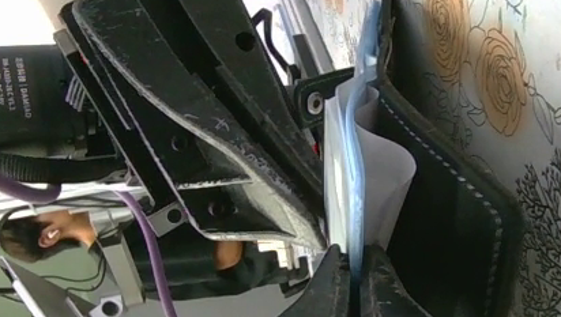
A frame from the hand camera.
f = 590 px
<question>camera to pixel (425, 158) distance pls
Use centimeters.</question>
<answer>14.1 centimeters.</answer>
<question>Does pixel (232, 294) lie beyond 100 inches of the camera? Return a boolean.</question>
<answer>False</answer>
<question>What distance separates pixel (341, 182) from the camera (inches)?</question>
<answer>5.5 inches.</answer>
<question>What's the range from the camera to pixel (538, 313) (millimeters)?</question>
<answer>140 millimeters.</answer>
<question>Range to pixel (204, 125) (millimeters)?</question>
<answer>202 millimeters.</answer>
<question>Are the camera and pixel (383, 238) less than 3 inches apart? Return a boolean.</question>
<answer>False</answer>
